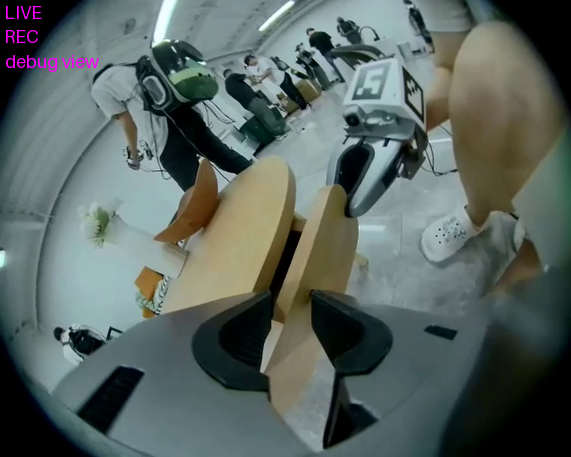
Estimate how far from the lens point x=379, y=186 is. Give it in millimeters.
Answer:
roughly 126 mm
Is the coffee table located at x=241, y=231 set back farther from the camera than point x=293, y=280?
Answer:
yes
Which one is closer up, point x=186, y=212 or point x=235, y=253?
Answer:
point x=235, y=253
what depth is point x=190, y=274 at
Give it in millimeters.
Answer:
roughly 229 mm
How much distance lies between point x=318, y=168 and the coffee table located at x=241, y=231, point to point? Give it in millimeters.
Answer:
roughly 1055 mm
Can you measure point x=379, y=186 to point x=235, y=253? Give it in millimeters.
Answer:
roughly 176 mm
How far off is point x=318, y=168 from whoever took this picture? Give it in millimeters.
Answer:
roughly 1045 mm
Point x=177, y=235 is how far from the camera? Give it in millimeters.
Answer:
roughly 241 mm
